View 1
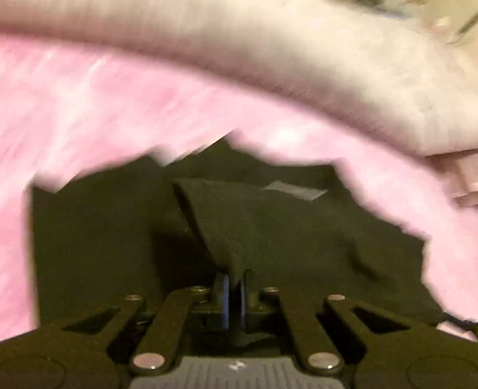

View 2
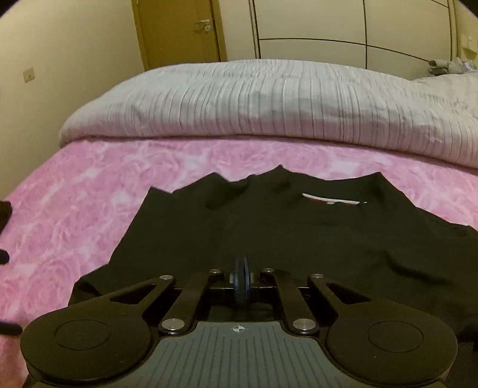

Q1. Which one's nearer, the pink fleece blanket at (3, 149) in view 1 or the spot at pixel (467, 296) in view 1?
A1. The pink fleece blanket at (3, 149) in view 1.

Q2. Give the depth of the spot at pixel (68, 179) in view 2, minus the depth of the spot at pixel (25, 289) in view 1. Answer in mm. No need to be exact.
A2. 244 mm.

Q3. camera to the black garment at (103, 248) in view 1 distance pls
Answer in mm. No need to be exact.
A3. 180 mm.

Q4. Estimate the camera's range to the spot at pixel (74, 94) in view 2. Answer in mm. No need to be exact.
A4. 1015 mm.

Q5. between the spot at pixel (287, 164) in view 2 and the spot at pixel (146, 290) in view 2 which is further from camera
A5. The spot at pixel (287, 164) in view 2.

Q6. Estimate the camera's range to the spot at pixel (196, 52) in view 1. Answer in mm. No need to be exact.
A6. 359 mm.

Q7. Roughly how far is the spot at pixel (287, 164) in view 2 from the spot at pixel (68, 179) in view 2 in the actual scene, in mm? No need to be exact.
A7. 469 mm.

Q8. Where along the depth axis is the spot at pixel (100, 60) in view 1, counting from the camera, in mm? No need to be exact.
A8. 293 mm.

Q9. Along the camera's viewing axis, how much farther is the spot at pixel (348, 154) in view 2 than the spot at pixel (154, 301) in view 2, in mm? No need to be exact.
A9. 288 mm.

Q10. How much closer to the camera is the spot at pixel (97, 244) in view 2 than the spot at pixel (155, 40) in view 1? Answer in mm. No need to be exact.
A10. 94 mm.

